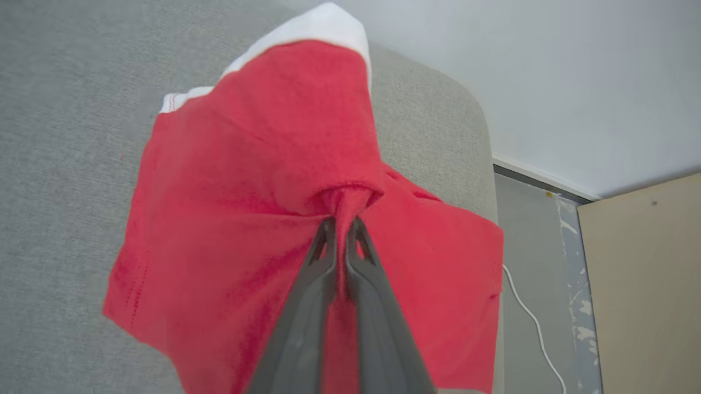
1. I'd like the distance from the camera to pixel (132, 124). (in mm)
203 mm
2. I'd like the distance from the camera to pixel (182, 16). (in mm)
251 mm
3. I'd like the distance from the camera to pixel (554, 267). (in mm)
844 mm
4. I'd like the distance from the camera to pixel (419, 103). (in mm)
337 mm
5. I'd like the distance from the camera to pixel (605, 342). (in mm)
787 mm
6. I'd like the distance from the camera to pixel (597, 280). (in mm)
878 mm
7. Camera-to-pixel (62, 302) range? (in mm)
165 mm
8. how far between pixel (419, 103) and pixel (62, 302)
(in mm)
380 mm
